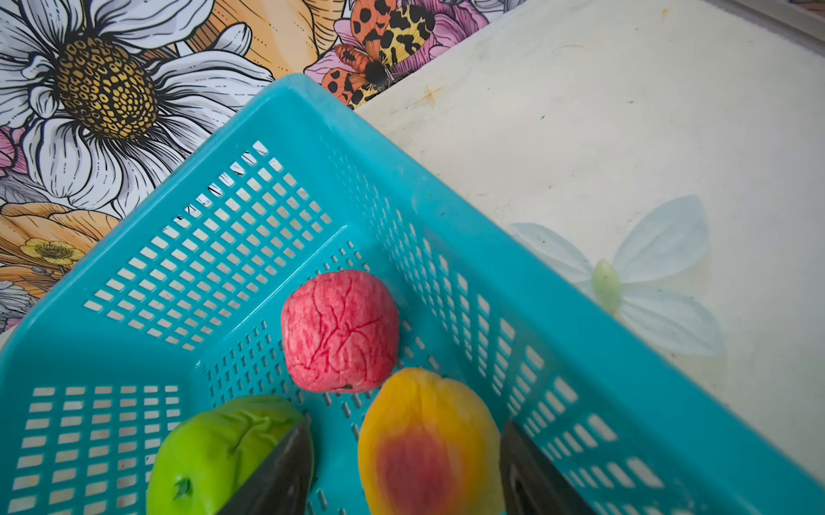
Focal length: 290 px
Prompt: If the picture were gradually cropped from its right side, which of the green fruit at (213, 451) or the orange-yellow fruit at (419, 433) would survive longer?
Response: the green fruit

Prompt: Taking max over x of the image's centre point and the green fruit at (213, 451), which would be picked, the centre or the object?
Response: the centre

